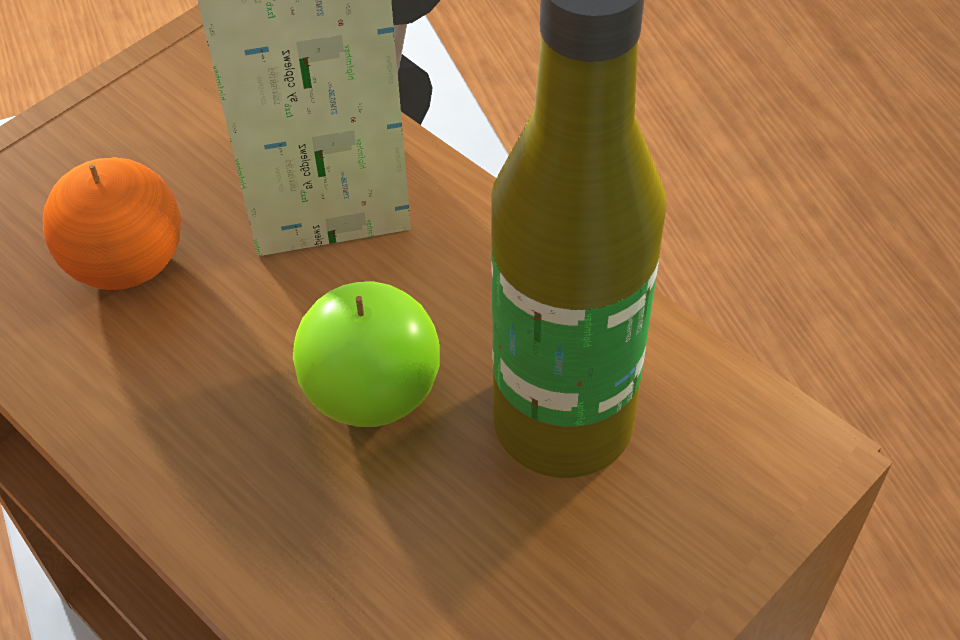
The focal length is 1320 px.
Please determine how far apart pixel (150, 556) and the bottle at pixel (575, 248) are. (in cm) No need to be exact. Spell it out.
Twenty-two centimetres.
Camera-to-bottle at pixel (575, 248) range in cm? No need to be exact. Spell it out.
Forty-three centimetres.
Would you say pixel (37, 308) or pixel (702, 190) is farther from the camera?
Pixel (702, 190).
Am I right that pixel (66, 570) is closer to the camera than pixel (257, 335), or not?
No.
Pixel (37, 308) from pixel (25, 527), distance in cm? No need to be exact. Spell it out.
Thirty centimetres.
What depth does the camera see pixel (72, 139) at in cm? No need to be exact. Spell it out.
Sixty-six centimetres.
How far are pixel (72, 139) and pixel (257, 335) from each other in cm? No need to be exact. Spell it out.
Sixteen centimetres.
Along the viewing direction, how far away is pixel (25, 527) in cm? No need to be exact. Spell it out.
Eighty-five centimetres.
